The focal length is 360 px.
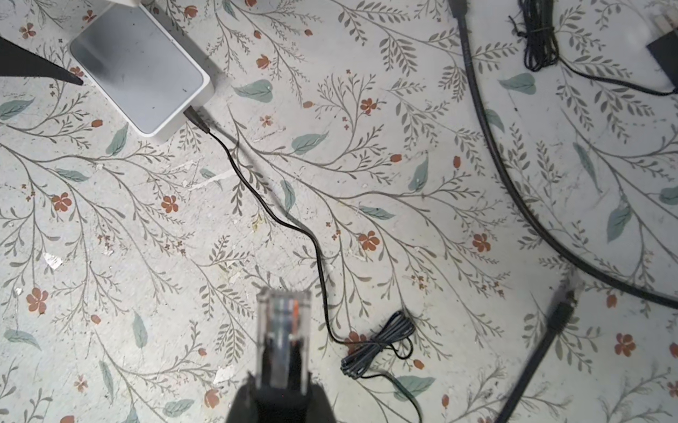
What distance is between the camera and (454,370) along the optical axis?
29.9cm

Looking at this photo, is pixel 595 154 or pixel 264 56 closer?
pixel 264 56

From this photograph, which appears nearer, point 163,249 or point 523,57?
point 163,249

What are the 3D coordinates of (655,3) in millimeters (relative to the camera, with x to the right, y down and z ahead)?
(274, -173, 363)

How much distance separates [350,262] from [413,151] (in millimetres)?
102

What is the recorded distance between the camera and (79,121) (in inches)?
10.65

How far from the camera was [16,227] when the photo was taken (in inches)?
10.01

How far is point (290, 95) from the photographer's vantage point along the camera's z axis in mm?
302

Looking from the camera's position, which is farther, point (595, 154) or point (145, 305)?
point (595, 154)

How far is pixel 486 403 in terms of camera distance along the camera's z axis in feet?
0.98

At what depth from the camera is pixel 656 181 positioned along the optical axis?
344 mm

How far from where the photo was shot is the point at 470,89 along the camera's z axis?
317 mm

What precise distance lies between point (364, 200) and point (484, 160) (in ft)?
0.34

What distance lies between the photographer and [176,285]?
0.889ft

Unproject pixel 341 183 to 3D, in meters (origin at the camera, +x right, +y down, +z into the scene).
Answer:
(0.000, -0.022, 0.301)

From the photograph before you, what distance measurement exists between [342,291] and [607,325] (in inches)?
8.19

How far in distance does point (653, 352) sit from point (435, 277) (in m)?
0.17

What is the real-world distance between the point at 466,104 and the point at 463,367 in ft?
0.66

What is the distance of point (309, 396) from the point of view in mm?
88

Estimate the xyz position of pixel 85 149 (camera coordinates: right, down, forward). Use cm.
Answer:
(-20.9, -4.8, 26.9)

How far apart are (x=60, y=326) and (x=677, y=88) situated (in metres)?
0.53
